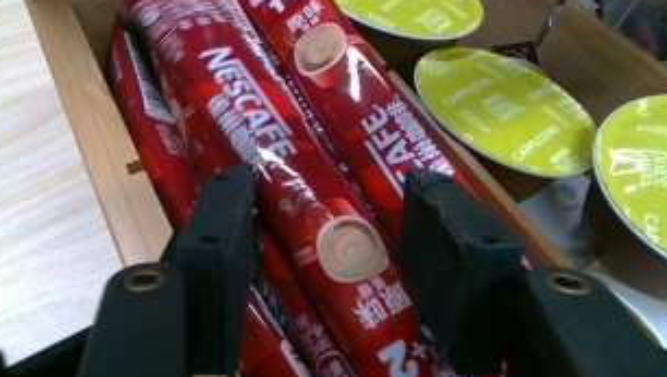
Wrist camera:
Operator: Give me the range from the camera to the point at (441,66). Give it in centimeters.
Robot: around 13.6 cm
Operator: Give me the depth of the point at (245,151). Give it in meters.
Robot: around 0.109 m
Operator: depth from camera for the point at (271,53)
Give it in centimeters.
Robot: around 13.6 cm
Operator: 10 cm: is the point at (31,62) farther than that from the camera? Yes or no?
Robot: yes
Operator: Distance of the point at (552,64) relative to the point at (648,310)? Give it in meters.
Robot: around 0.084 m
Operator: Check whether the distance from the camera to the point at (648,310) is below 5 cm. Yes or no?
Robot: no
